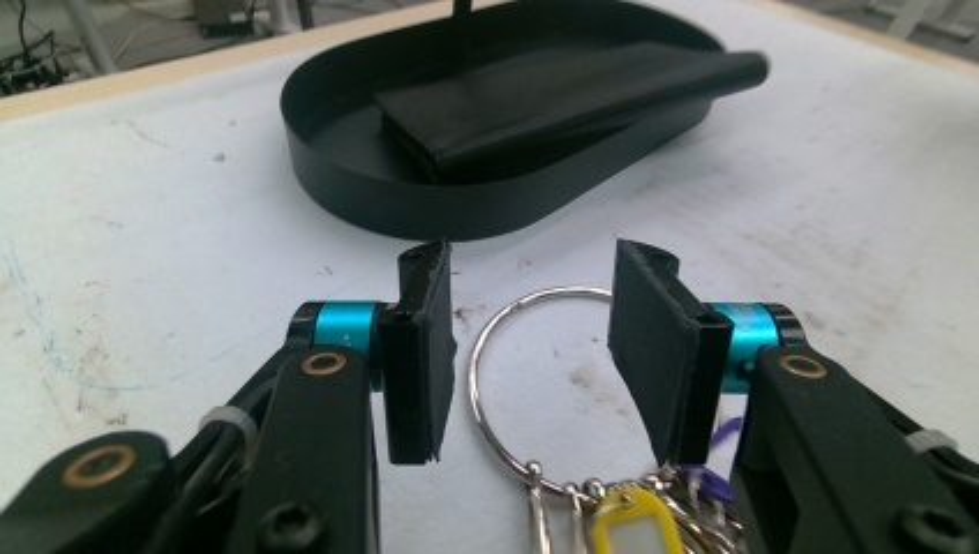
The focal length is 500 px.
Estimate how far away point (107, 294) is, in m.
0.188
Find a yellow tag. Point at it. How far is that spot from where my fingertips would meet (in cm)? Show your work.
Where the fingertips would meet: pixel (532, 310), depth ≈ 11.4 cm
Yellow tag: pixel (633, 525), depth ≈ 13.0 cm
Ahead = object depth − fingertip depth = 13.0 − 11.4 = 1.6 cm
Right of the fingertips ≈ 2.8 cm
Down from the fingertips ≈ 5.7 cm
Distance = √(ahead² + right² + down²) = √(1.6² + 2.8² + 5.7²) = 6.5 cm
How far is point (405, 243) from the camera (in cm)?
21.9
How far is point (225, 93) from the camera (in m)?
0.296
